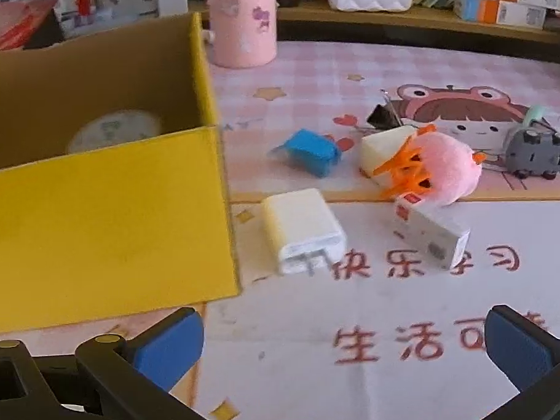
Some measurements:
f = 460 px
(1) Please work out how wide the white charger is. (in m)
Solution: Just about 0.047m.
(2) Next: the printed mat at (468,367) or the white charger, which is closer to the camera?
Solution: I'd say the printed mat.
(3) What depth would a depth sensor at the camera report for the yellow box (m)?
Solution: I'd estimate 0.203m.
(4) What's the camera depth reading for the pink plush (m)?
Solution: About 0.317m from the camera.
